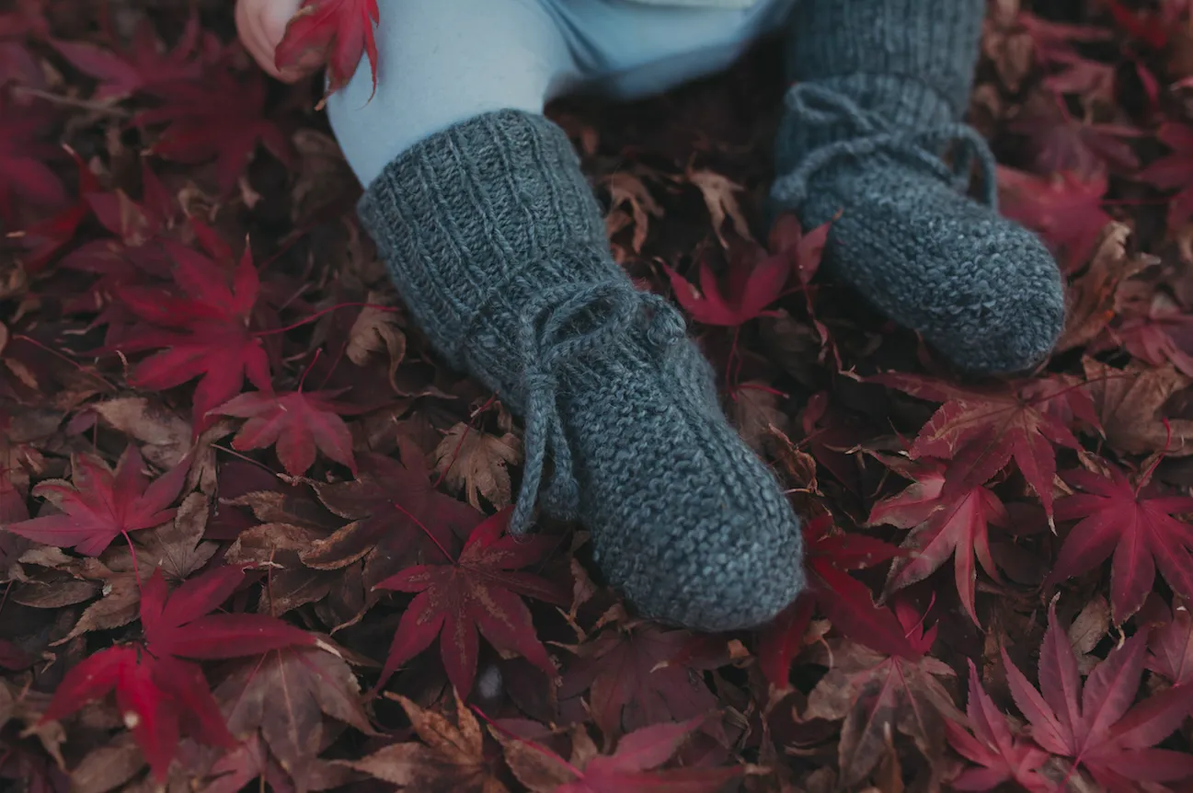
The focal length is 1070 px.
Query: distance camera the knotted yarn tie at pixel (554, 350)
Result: 31.2 cm
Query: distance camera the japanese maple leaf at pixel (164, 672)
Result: 29.5 cm
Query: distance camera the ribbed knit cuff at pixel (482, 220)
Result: 33.0 cm
